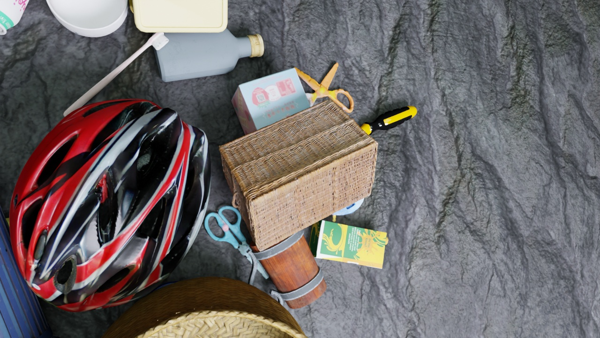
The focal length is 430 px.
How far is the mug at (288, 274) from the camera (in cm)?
63.8
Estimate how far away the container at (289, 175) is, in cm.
59.4
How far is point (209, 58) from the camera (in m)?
0.634
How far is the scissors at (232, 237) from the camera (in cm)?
65.8
